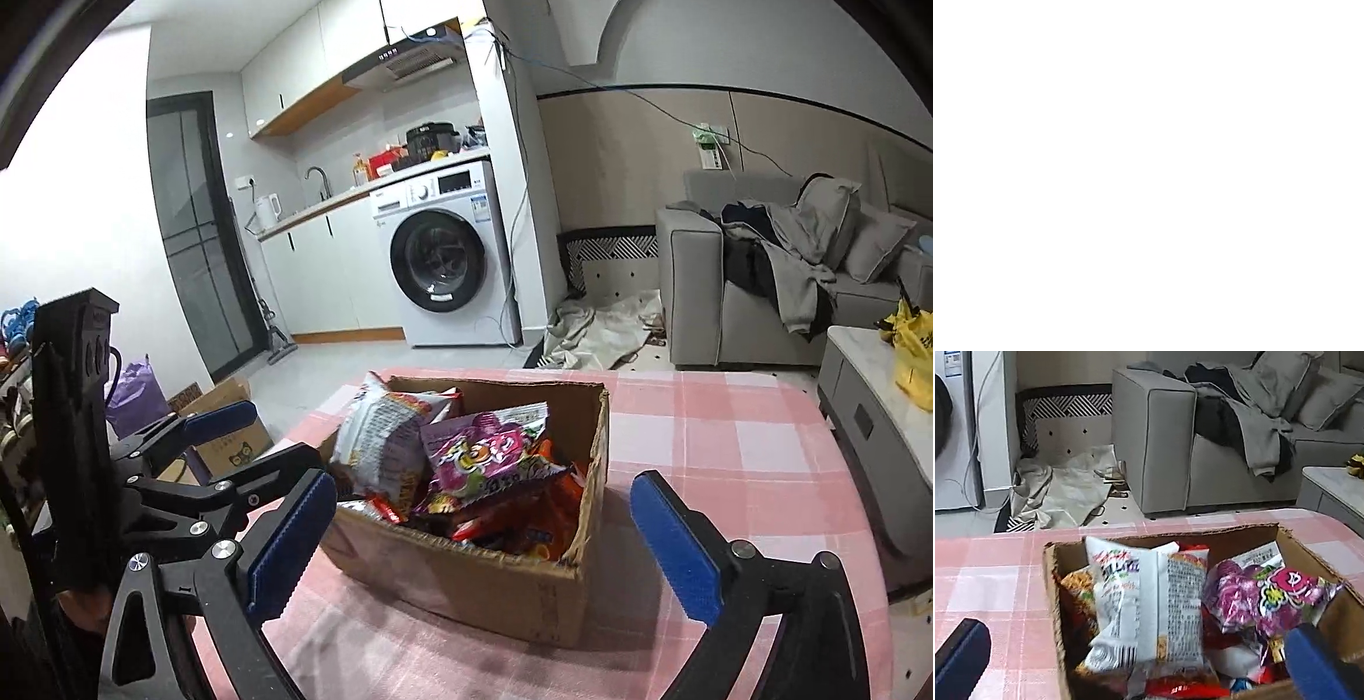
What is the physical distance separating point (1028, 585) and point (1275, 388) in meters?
2.389

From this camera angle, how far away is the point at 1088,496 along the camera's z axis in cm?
208.1

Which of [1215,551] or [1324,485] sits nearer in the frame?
[1215,551]

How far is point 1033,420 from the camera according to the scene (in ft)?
8.202

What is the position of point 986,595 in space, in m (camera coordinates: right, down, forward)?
(-0.229, 0.100, 0.454)

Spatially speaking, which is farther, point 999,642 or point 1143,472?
point 1143,472

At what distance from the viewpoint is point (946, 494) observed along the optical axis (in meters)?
1.765

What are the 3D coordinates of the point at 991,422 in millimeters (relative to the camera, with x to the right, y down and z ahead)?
(-819, -535, 1654)

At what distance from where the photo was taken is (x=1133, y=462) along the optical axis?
1837 millimetres

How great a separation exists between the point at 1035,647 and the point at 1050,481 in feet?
6.455

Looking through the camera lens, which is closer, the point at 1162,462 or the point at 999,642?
the point at 999,642

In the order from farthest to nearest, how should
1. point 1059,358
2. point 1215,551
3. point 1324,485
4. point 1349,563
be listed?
point 1059,358 → point 1324,485 → point 1349,563 → point 1215,551

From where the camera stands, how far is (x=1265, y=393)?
2.251 meters

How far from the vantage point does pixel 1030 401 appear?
2.420 meters

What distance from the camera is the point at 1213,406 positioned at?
5.233ft

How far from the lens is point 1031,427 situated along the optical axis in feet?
8.276

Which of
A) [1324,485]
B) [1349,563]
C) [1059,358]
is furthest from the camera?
[1059,358]

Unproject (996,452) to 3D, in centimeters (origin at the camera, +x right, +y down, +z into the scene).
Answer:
(-81.7, -38.8, 174.3)

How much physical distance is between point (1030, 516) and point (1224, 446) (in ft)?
3.467

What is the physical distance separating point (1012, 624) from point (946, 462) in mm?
1639

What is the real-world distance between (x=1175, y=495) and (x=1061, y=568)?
143.0 cm

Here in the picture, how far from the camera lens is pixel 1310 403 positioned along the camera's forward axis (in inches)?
92.61

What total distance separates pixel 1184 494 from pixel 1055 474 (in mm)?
1040
